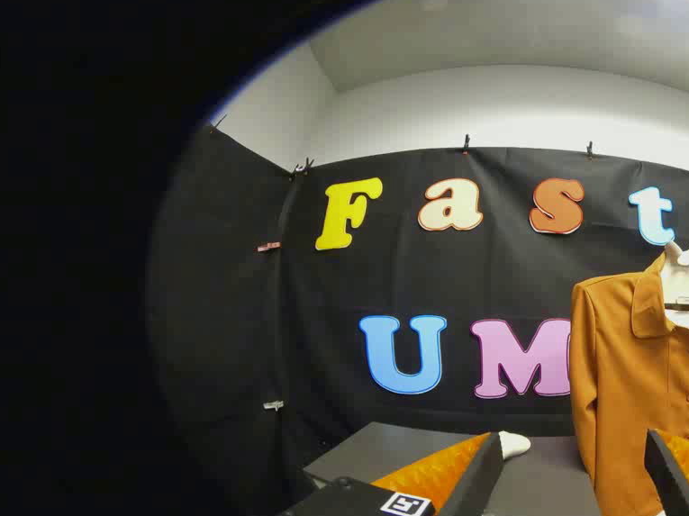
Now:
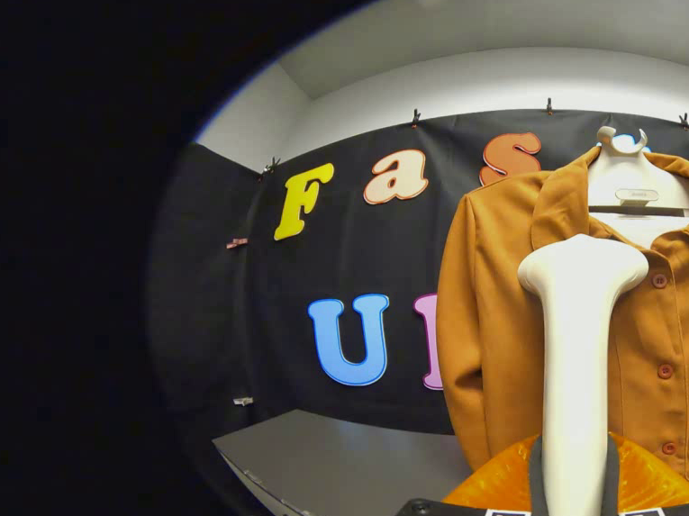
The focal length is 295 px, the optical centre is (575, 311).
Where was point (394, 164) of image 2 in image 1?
[447, 191]
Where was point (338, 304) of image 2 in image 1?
[393, 322]
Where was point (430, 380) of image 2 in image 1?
[481, 390]
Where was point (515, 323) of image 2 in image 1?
[621, 376]
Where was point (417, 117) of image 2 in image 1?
[467, 143]
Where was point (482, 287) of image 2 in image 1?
[601, 354]
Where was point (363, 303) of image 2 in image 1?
[420, 322]
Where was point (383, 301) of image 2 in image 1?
[441, 322]
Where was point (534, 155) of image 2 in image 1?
[578, 202]
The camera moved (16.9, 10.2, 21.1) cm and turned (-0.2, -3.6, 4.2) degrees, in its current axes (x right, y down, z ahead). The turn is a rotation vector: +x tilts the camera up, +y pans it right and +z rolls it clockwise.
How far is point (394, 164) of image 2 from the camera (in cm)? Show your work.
Same point in image 1: (447, 191)
Lens distortion: too large to triangulate
Depth ≈ 73.7 cm
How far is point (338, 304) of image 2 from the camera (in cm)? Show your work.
Same point in image 1: (393, 322)
Lens distortion: too large to triangulate
Depth ≈ 69.1 cm
